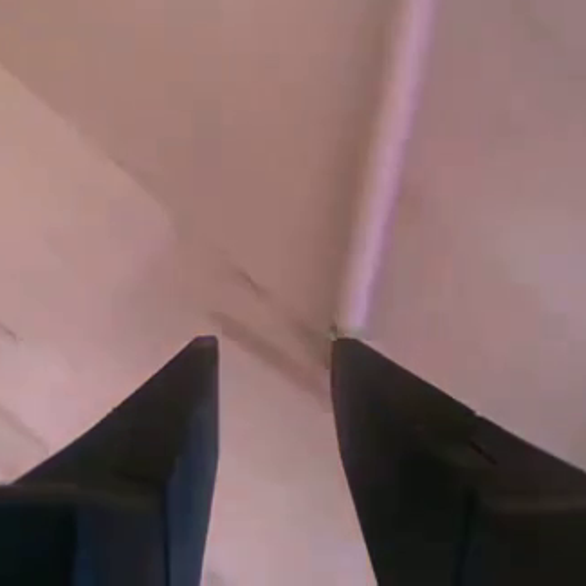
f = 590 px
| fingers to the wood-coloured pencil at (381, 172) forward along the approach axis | 5.0 centimetres |
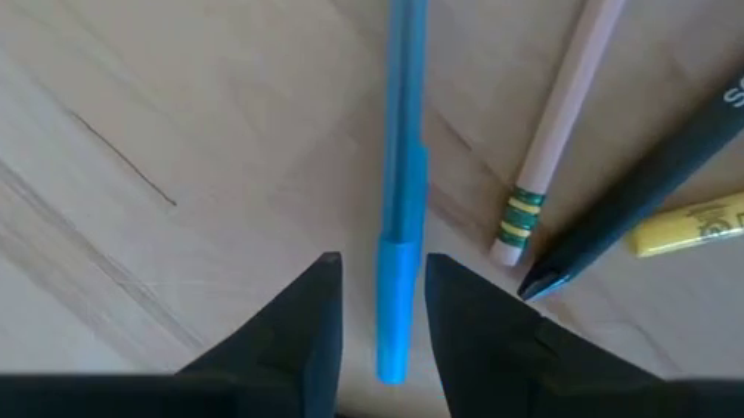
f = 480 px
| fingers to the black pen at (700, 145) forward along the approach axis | 0.5 centimetres |
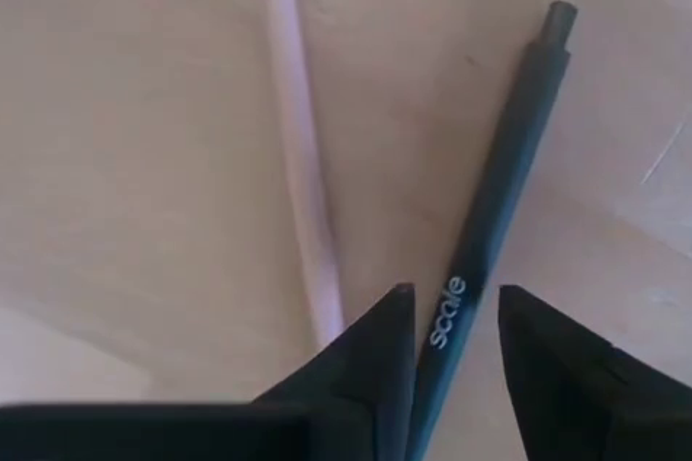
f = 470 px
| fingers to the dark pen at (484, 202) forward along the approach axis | 0.9 centimetres |
